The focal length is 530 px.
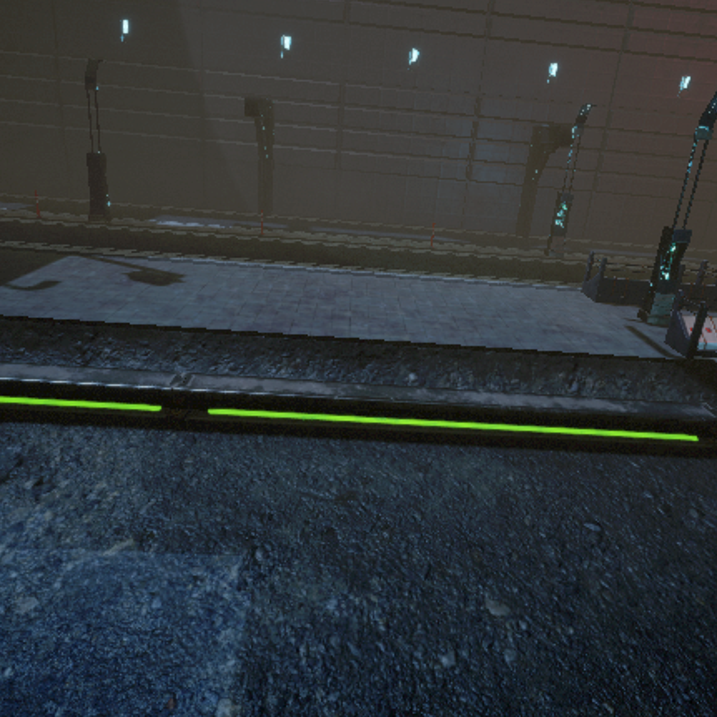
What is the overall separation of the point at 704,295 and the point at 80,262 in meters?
17.8

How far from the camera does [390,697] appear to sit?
5578mm

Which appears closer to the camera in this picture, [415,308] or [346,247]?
[415,308]

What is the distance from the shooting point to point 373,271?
53.3ft

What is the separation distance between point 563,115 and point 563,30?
3.43 meters

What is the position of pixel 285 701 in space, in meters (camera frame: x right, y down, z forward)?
(-0.68, 3.24, 5.50)

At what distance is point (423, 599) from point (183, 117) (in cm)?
2246

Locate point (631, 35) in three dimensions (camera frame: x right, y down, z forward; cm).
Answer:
(1174, -1390, 2107)

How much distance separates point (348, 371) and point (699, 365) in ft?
25.2

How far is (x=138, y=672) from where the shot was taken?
568 centimetres

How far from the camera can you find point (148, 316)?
37.5ft

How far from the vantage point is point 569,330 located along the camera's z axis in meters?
12.6

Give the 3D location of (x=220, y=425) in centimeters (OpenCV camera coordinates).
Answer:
(-241, 111, 966)

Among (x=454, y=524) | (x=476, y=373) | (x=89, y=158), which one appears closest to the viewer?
(x=454, y=524)

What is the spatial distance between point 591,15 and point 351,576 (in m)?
24.2

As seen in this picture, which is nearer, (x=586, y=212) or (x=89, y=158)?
(x=89, y=158)

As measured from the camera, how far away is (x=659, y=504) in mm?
8545

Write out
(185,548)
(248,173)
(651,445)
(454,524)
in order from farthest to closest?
(248,173) → (651,445) → (454,524) → (185,548)

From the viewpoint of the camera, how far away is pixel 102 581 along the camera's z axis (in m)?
6.64

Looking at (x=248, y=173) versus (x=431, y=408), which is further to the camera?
(x=248, y=173)

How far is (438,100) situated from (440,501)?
1953 cm

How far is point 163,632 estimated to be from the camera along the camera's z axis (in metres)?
6.09

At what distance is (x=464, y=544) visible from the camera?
7513mm
